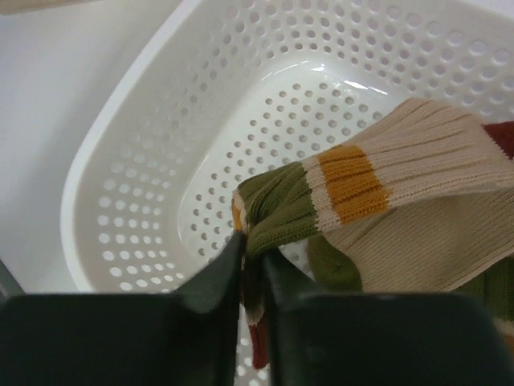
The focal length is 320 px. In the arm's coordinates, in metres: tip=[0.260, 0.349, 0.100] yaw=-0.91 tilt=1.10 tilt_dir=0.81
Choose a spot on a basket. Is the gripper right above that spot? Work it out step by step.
Basket: pixel (243, 88)
Where the gripper would land: (285, 246)
Offset right in the image ~ -0.028 m
Offset up in the image ~ 0.125 m
Image right, in the arm's axes = (cos(yaw), sin(yaw)) = (cos(-0.91), sin(-0.91)) = (0.614, -0.790)
Image up, in the arm's axes = (-sin(yaw), cos(yaw)) = (0.790, 0.614)
Move = offset right * image right + offset up * image up = -0.028 * (0.614, -0.790) + 0.125 * (0.790, 0.614) = (0.082, 0.099) m
Goal = tip + move = (0.260, 0.349) + (0.082, 0.099) = (0.342, 0.448) m
Distance to move = sqrt(0.082**2 + 0.099**2) = 0.129 m
Lined up (within 0.02 m)? 0.129 >= 0.02, so no
